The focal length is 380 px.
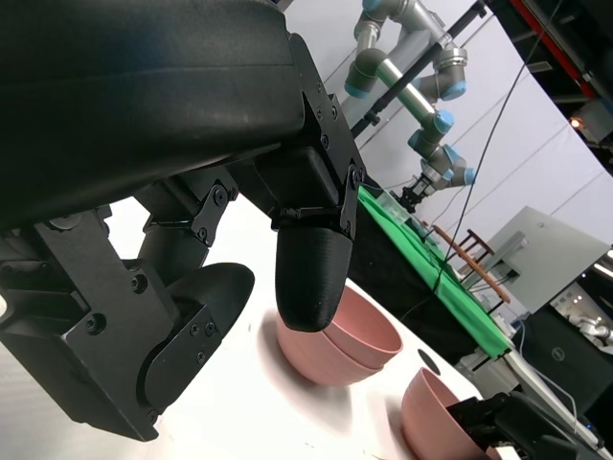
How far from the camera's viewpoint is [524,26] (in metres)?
3.168

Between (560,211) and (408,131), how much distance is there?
42.97 inches

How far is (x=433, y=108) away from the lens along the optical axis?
1.351 m

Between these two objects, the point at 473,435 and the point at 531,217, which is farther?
the point at 531,217

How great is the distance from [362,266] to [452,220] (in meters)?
1.338

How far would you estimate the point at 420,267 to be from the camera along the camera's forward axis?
41.75 inches

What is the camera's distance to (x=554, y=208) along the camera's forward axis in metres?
2.261

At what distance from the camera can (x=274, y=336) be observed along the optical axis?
365 millimetres

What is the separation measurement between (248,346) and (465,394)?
23.01 inches

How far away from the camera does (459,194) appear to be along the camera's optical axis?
2142 mm

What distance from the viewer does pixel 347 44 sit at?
1.940 metres

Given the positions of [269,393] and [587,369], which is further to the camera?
[587,369]

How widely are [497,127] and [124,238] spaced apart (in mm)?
2254

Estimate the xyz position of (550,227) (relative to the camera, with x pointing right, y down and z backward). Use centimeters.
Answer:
(101.1, -1.0, -159.7)

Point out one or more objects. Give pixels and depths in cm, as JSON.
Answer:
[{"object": "stacked bowls", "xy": [340, 335], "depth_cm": 30.7}]

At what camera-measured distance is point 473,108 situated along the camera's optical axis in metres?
2.080

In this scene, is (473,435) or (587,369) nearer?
(473,435)

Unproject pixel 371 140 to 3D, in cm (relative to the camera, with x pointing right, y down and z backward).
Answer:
(32.0, -48.2, -204.4)
